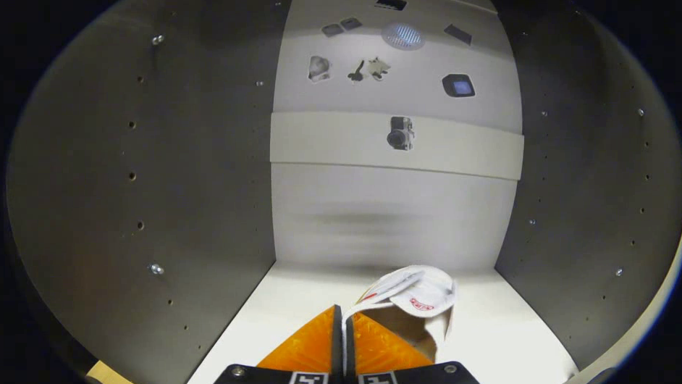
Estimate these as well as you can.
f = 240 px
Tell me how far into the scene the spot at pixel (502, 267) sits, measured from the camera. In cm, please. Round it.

27 centimetres.

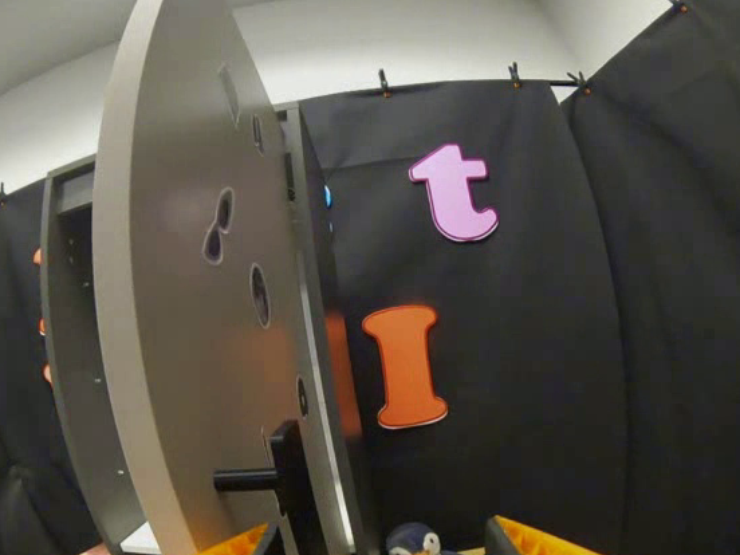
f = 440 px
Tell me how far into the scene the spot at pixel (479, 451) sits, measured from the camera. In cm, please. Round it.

86 centimetres.

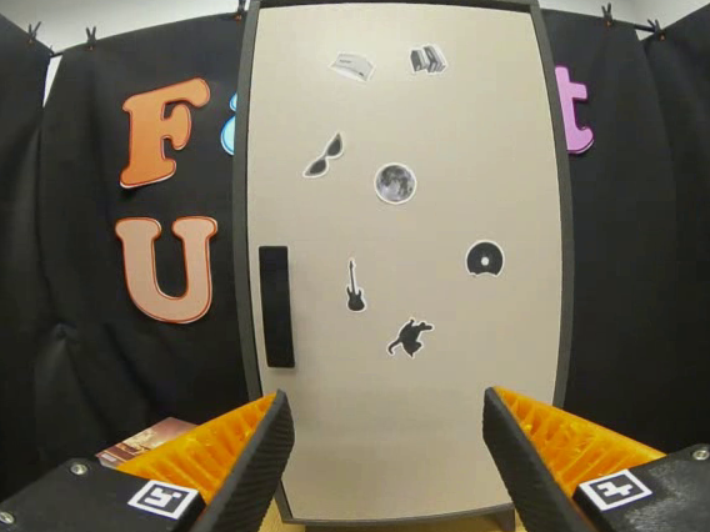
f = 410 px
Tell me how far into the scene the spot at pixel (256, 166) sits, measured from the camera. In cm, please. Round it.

42 centimetres.

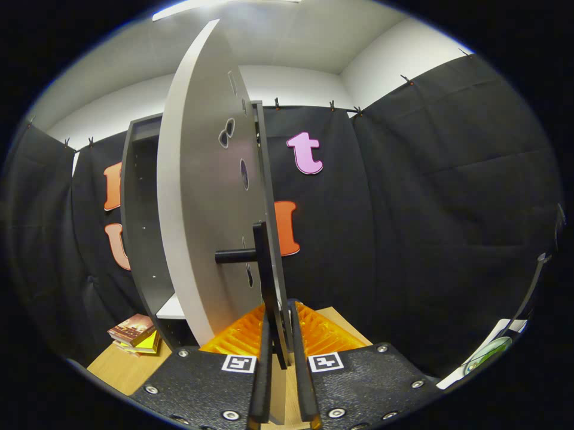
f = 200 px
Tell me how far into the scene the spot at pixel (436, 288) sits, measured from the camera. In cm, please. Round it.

64 centimetres.

